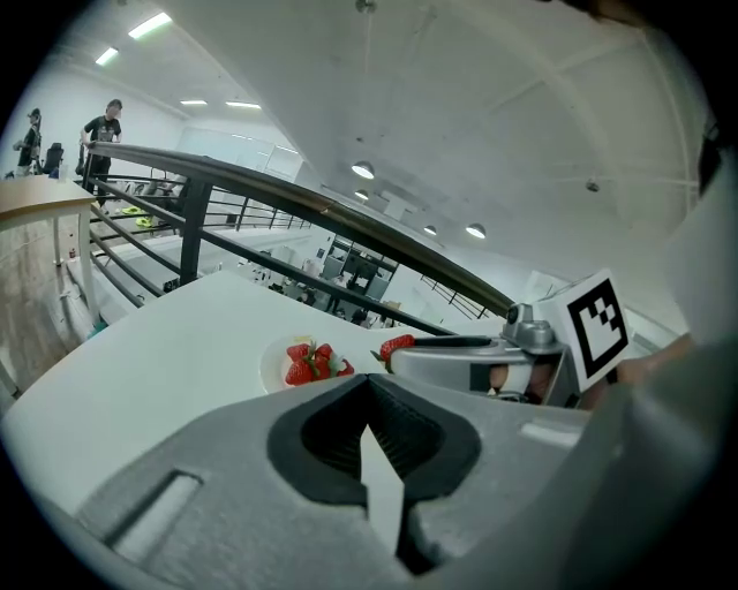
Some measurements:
Prompt: How far does point column 298, row 339 lie from the point of view of this shot? [centimeters]
Response: 26.0 cm

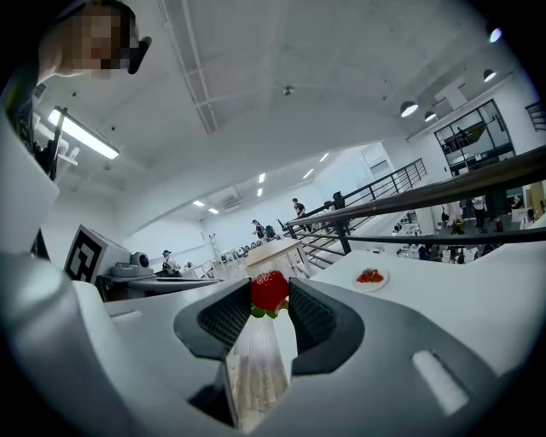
Prompt: How far does the strawberry at column 270, row 292 lie from the point of view of this shot? [centimeters]
Response: 10.0 cm

